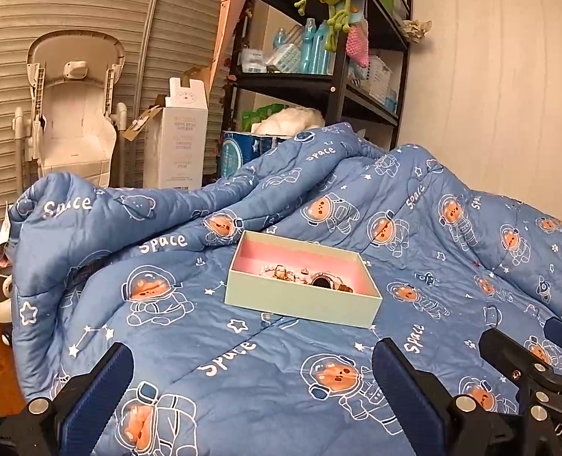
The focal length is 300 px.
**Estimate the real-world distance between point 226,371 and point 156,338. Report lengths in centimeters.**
8.0 centimeters

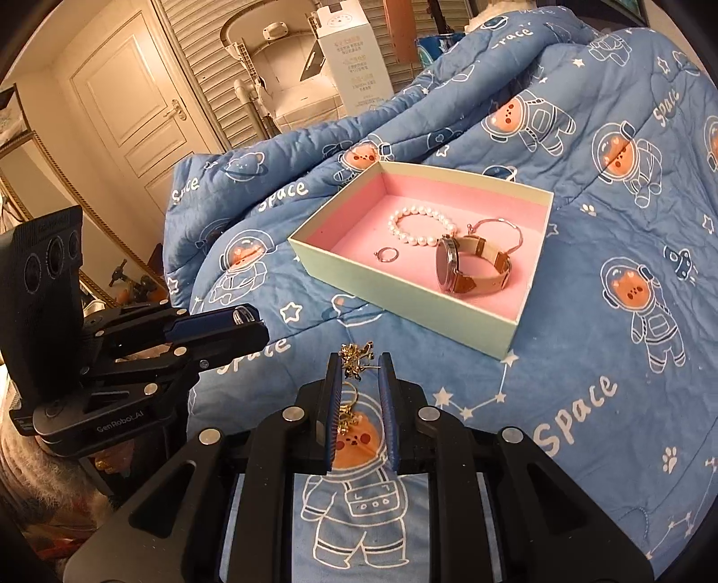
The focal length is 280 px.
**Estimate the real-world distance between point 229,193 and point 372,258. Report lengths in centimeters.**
21.8 centimeters

